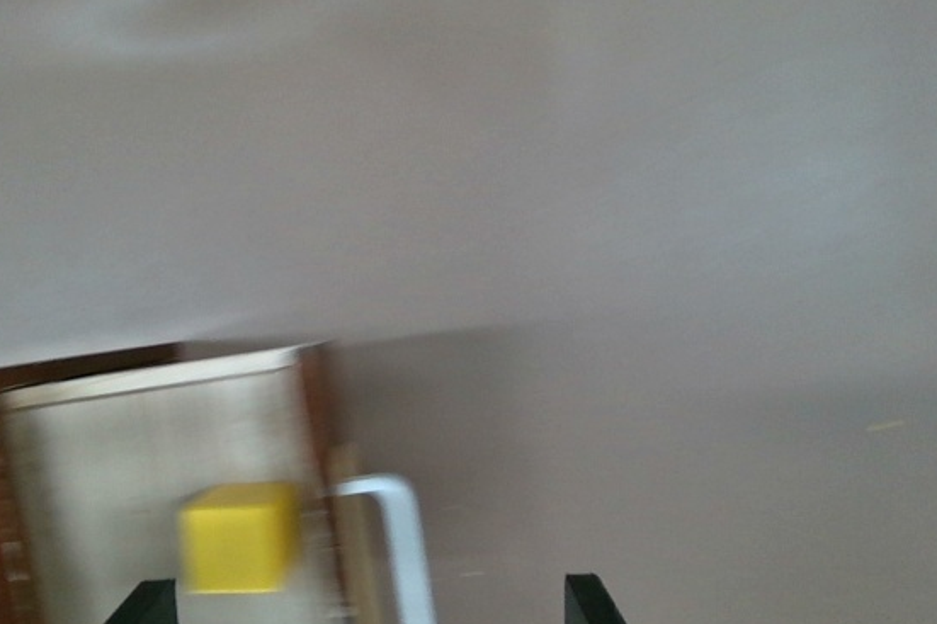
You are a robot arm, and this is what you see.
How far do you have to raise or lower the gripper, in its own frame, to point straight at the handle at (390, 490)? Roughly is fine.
Down: 5 cm.
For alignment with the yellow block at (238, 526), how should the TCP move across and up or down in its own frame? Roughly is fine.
Left: 9 cm / down: 6 cm.
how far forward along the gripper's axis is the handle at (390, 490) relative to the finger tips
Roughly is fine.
Approximately 22 cm.
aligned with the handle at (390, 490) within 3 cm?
No.
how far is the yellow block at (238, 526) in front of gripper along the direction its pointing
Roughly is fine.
Approximately 20 cm.
